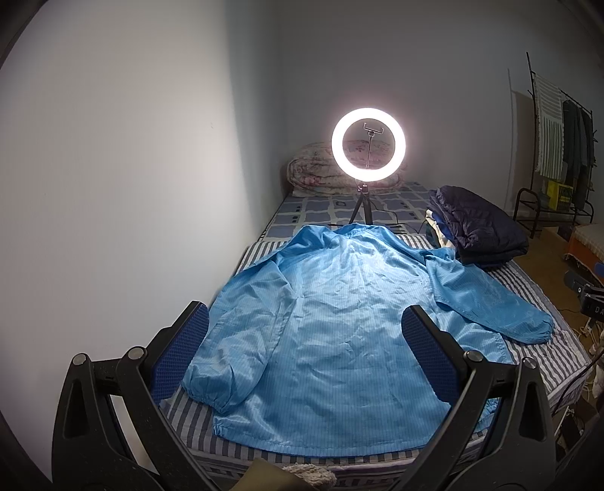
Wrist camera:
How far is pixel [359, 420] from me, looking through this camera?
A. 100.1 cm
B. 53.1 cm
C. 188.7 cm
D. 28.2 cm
D

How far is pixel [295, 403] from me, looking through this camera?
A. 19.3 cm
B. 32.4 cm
B

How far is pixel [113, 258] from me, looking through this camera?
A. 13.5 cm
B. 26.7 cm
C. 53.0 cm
B

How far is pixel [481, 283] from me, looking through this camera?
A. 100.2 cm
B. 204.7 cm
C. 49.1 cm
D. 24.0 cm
C

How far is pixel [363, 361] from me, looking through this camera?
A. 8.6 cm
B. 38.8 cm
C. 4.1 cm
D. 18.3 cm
B

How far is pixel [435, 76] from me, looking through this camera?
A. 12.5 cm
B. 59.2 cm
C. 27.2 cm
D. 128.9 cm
D

